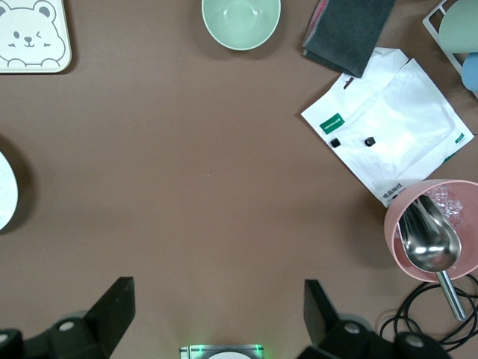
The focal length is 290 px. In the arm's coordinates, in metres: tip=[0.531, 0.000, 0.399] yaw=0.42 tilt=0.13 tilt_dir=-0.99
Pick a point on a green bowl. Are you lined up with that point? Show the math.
Green bowl: pixel (241, 25)
Where the gripper would land: (228, 161)
Offset right in the image ≈ 0.028 m
Offset up in the image ≈ 0.231 m
Image right, in the arm's axes = (cos(yaw), sin(yaw)) = (cos(0.42), sin(0.42)) = (0.913, 0.408)
Image up, in the arm's axes = (-sin(yaw), cos(yaw)) = (-0.408, 0.913)
Move = offset right × image right + offset up × image up = 0.028 × (0.913, 0.408) + 0.231 × (-0.408, 0.913) = (-0.069, 0.222) m
Goal = tip + move = (0.531, 0.000) + (-0.069, 0.222) = (0.462, 0.222) m
Distance to move = √((-0.069)² + 0.222²) = 0.232 m
Lined up (within 0.02 m)? 0.232 ≥ 0.02, so no
